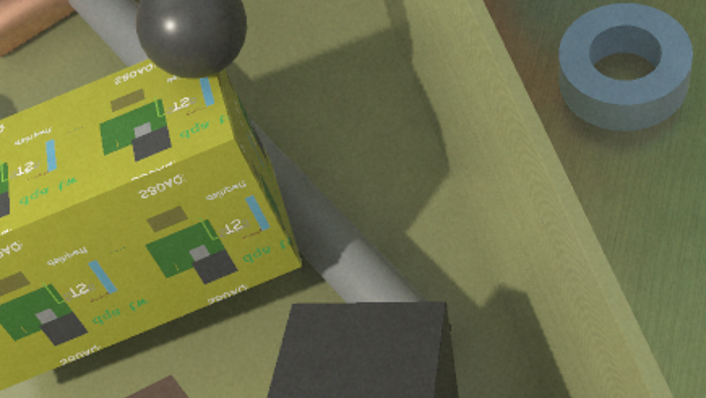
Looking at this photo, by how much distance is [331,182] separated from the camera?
1.758 ft

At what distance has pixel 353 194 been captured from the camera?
20.90 inches

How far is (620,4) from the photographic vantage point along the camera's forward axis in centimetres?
54.8

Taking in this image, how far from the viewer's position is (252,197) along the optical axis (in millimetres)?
438

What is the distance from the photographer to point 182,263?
0.451 meters

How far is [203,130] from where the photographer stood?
16.83 inches

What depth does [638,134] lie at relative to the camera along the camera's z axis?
1.738 feet

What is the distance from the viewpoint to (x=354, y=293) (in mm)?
478

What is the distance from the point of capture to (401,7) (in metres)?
0.518
